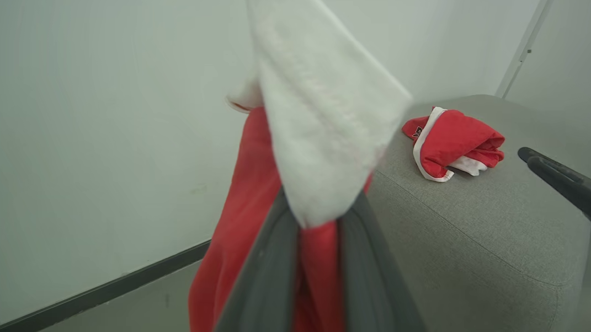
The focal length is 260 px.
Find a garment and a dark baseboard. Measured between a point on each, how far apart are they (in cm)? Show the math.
Garment: at (457, 140), depth ≈ 47.3 cm
Dark baseboard: at (49, 316), depth ≈ 42.7 cm
Difference in the image plane ≈ 80.7 cm
Depth difference = 47.3 - 42.7 = 4.6 cm
Total distance = √(difference in the image plane² + depth difference²) = √(80.7² + 4.6²) = 80.8 cm
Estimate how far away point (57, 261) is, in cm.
40.2
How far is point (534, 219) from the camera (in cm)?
43.9
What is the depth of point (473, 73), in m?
1.226
